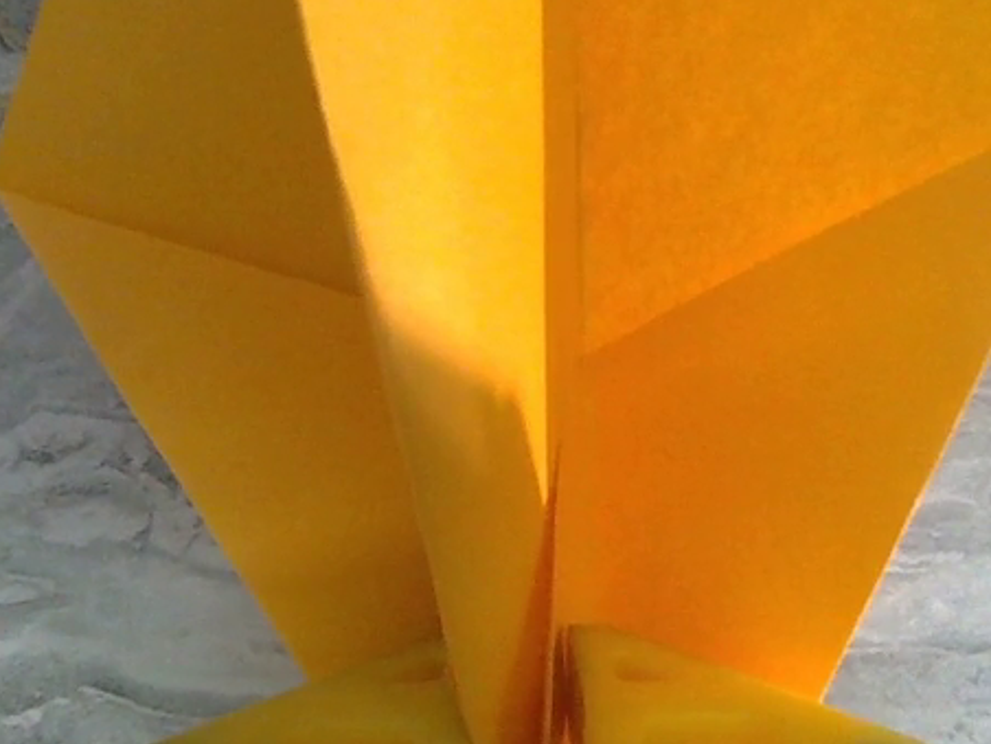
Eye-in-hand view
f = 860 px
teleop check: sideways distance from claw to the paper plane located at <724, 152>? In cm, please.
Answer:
1.8 right
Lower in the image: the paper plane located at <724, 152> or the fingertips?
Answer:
the fingertips
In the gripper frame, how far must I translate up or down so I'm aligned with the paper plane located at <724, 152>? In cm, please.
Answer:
5.4 up
